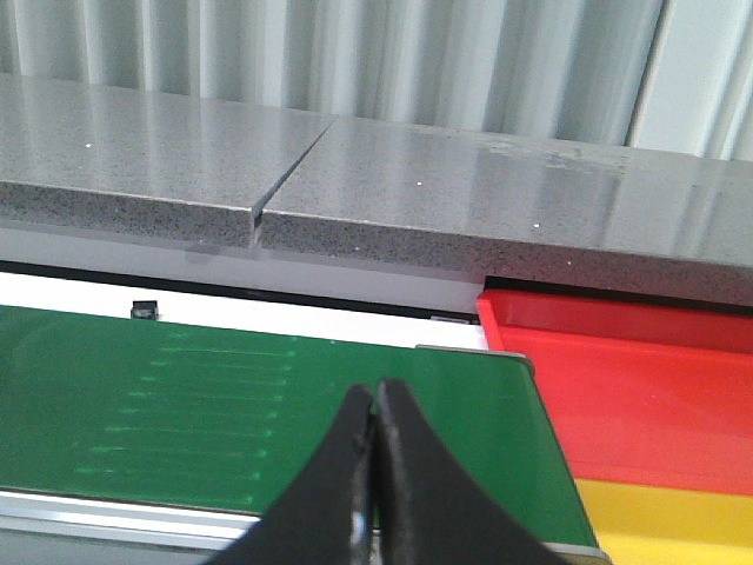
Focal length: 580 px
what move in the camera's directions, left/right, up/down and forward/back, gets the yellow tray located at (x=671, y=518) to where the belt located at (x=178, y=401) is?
0.277 meters to the left / 0.075 meters up / 0.032 meters back

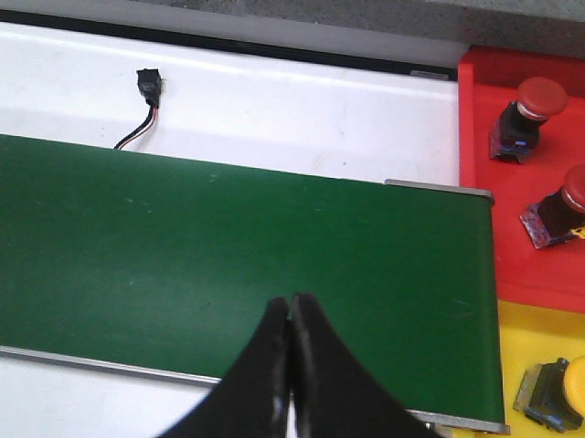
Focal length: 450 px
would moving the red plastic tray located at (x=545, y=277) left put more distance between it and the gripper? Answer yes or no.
no

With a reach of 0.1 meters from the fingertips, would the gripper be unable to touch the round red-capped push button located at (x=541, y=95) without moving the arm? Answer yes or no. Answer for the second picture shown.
yes

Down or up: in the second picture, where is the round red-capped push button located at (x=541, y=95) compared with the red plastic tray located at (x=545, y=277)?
up

